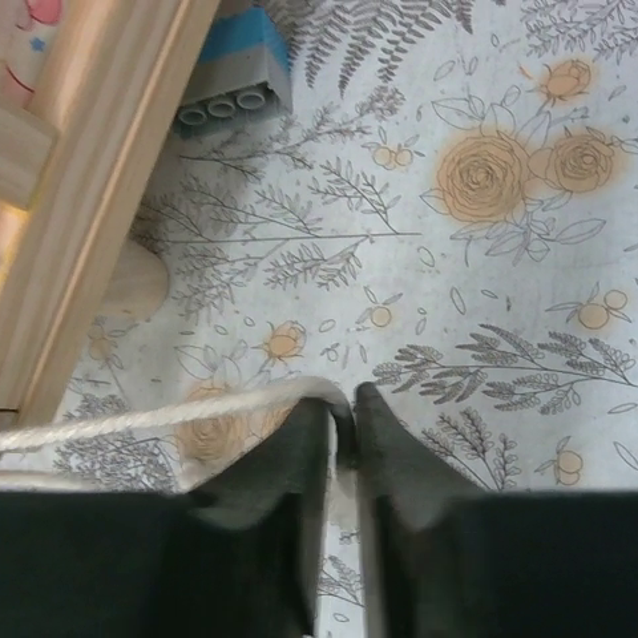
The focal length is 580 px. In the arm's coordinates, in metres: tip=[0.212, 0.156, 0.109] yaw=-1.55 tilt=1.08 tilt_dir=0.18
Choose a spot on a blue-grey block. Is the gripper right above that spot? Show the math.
Blue-grey block: pixel (235, 73)
Where the gripper would land: (417, 408)
Gap right in the image ≈ -0.074 m
Gap up in the image ≈ 0.155 m
Image right, in the arm's axes = (cos(yaw), sin(yaw)) = (cos(-1.55), sin(-1.55)) = (0.021, -1.000)
Image up, in the arm's axes = (-sin(yaw), cos(yaw)) = (1.000, 0.021)
Move = gap right × image right + gap up × image up = -0.074 × (0.021, -1.000) + 0.155 × (1.000, 0.021) = (0.153, 0.077) m
Goal = tip + move = (0.212, 0.156) + (0.153, 0.077) = (0.365, 0.233) m
Distance to move = √(0.153² + 0.077²) = 0.171 m
Lined up (within 0.02 m)? 0.171 ≥ 0.02, so no
